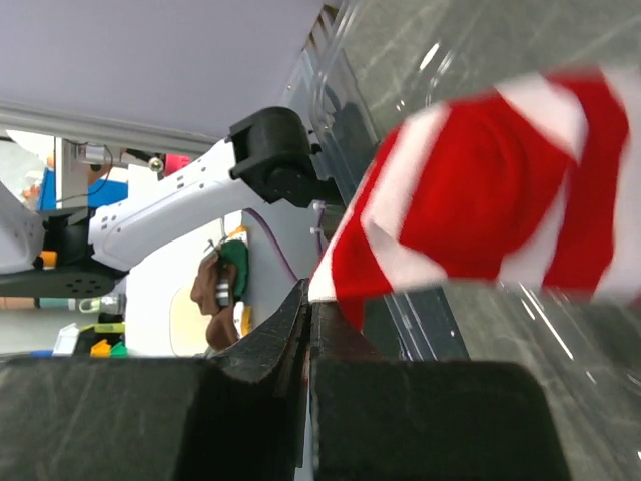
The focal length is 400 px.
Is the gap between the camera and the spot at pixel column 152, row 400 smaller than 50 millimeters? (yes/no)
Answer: Yes
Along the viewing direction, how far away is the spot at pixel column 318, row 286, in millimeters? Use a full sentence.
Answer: Measured from the camera, the spot at pixel column 318, row 286 is 130 millimeters away.
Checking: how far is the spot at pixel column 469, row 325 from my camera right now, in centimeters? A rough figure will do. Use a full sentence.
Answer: Seen from the camera, the spot at pixel column 469, row 325 lies at a depth of 32 centimeters.
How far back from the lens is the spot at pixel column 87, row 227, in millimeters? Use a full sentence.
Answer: The estimated depth of the spot at pixel column 87, row 227 from the camera is 425 millimeters.
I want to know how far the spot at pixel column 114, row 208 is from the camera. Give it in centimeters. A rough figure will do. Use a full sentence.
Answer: The spot at pixel column 114, row 208 is at a depth of 42 centimeters.
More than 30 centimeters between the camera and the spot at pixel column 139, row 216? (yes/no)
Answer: Yes
